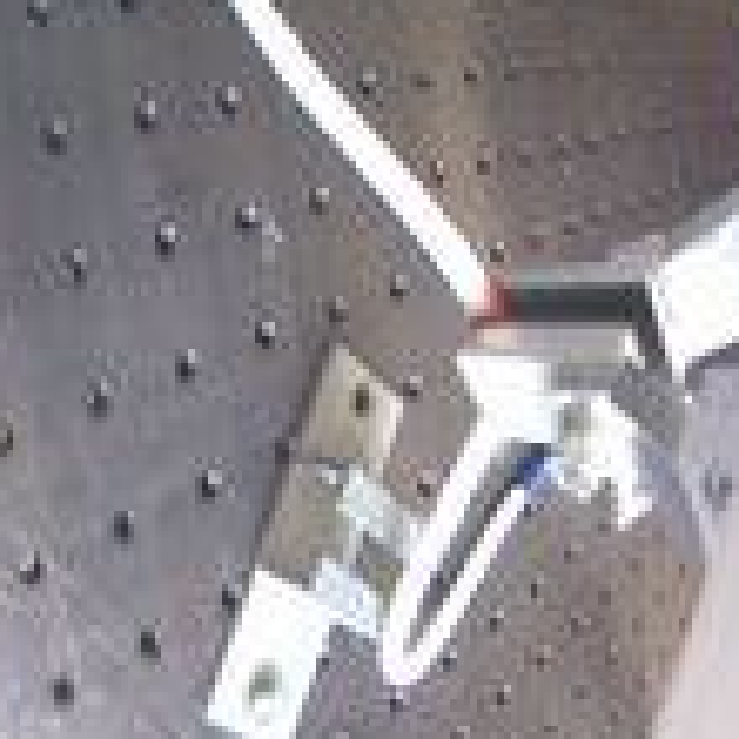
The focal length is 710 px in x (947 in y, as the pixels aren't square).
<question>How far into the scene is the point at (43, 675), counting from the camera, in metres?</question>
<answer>0.152 metres</answer>
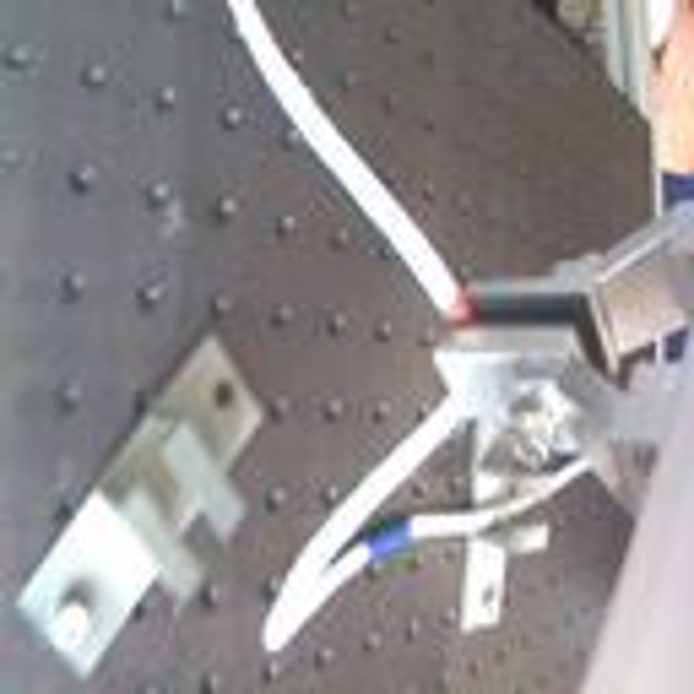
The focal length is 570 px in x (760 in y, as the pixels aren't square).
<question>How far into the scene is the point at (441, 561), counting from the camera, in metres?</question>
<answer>0.254 metres</answer>
